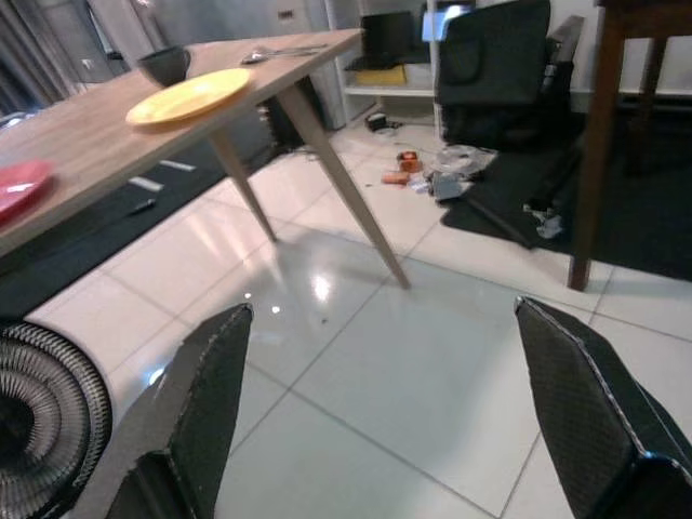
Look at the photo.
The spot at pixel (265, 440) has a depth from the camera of 91 centimeters.
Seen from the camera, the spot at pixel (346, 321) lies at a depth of 112 centimeters.
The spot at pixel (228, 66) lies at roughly 86 centimeters from the camera.
